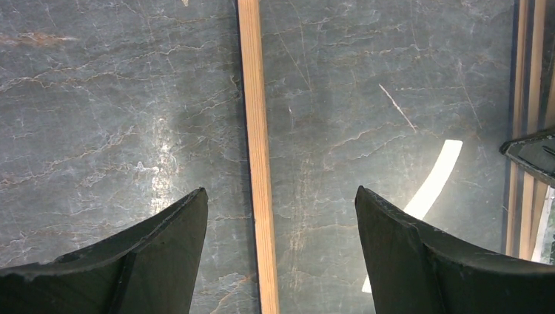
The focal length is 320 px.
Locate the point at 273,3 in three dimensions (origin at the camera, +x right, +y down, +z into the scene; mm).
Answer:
(-4, -140, 291)

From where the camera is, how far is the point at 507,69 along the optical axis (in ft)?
1.185

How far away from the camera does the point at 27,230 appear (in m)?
0.271

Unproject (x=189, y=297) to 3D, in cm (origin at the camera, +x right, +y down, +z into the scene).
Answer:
(-3.3, 5.3, 12.0)

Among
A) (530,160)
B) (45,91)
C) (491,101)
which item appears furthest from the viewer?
(491,101)

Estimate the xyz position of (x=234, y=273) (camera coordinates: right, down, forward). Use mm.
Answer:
(-42, 116, 320)

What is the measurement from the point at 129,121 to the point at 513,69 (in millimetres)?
418

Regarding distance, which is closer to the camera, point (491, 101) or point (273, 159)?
point (273, 159)

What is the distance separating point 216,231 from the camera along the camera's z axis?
0.309m

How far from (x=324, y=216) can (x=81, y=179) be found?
22.8 centimetres

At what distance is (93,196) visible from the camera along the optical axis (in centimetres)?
28.0

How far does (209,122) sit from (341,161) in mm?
138

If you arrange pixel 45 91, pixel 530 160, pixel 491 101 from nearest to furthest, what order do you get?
pixel 45 91
pixel 530 160
pixel 491 101

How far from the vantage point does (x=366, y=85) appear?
32.3 cm

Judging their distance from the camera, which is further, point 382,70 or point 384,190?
point 384,190

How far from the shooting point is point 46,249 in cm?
27.7

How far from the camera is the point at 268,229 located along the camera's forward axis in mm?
317

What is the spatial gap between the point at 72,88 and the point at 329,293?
1.037 feet

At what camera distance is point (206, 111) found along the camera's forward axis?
29.1cm

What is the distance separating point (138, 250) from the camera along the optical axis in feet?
0.265

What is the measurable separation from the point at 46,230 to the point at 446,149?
40.2 cm

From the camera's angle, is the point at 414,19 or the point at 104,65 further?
the point at 414,19

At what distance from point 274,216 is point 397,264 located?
231mm
